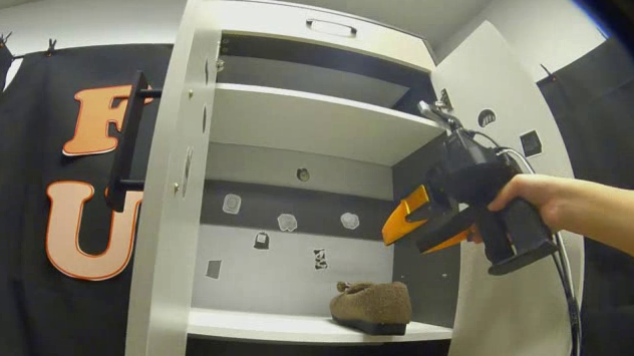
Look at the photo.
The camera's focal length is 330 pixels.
distance from camera to pixel (40, 143)?
(A) 210.8 cm
(B) 82.6 cm
(C) 132.0 cm
B

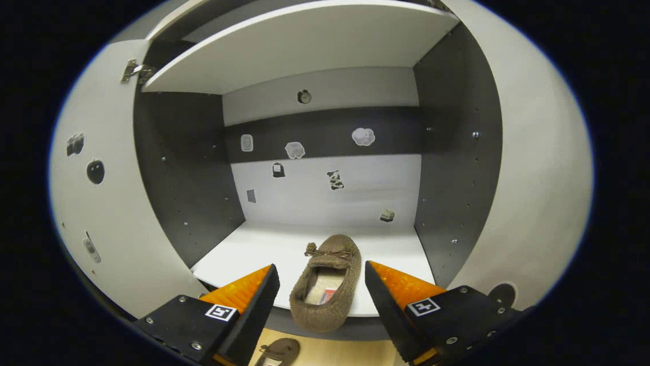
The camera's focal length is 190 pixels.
distance from camera to pixel (174, 99)?
(A) 41.6 cm
(B) 24.8 cm
(C) 69.8 cm
(D) 117.2 cm
B

